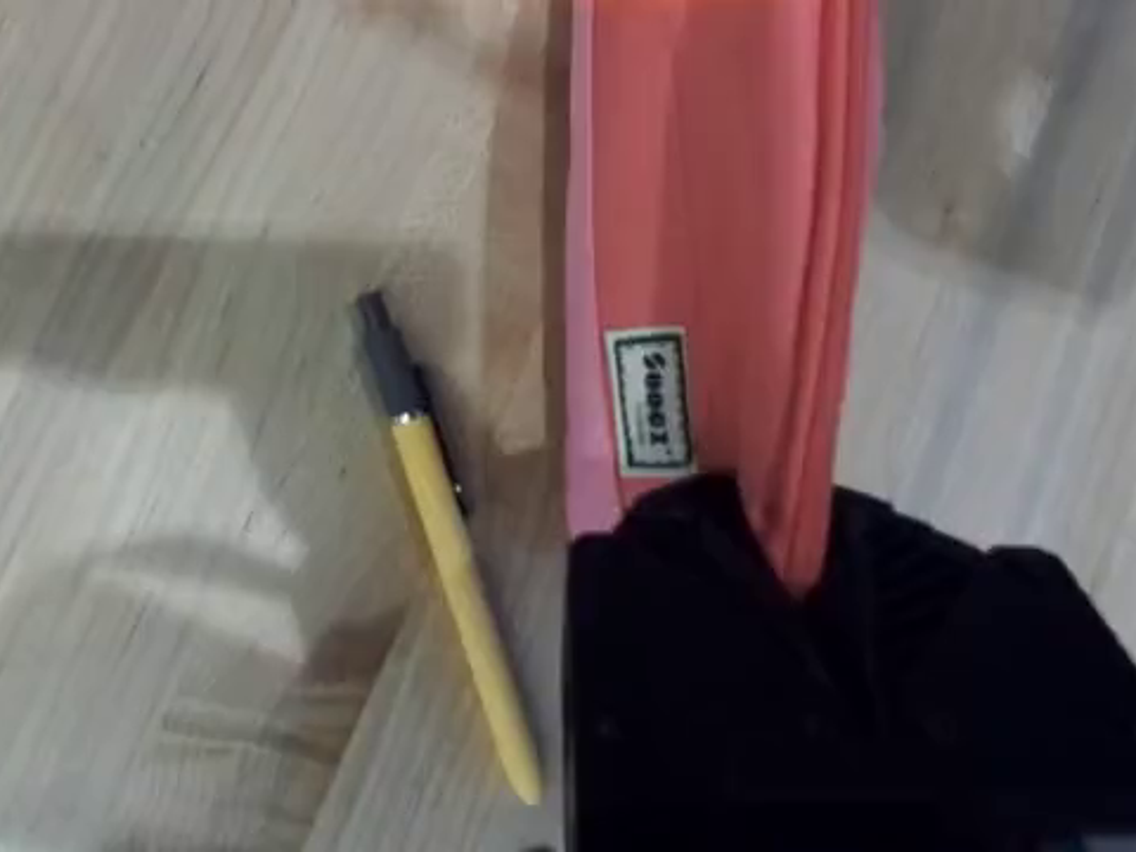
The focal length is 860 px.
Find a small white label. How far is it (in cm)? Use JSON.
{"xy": [647, 370], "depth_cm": 19.6}
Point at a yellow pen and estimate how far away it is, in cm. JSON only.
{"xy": [401, 389], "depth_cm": 22.0}
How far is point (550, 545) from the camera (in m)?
0.246
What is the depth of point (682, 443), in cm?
19.2
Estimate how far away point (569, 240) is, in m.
0.217
